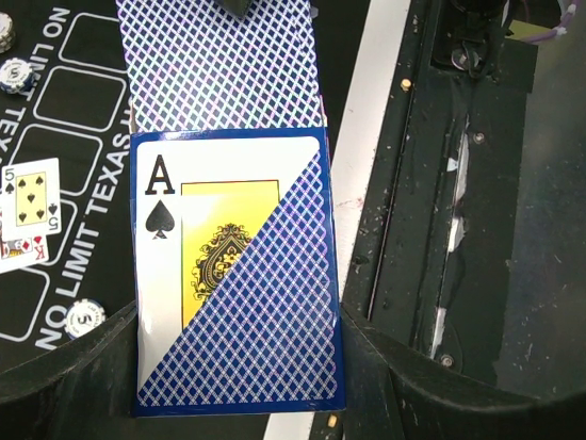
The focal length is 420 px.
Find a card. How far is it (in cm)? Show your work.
Position in the image: (31, 183)
Endpoints: (12, 200), (59, 198)
Apparent size = sqrt((59 - 12)**2 + (200 - 198)**2) = 47 px
Real size ~ 5.1 cm
Distance = focal length * real size / apparent size = 420 * 5.1 / 47 = 45.6 cm
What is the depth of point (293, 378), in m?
0.082
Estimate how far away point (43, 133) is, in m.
0.461
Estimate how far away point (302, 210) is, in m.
0.132
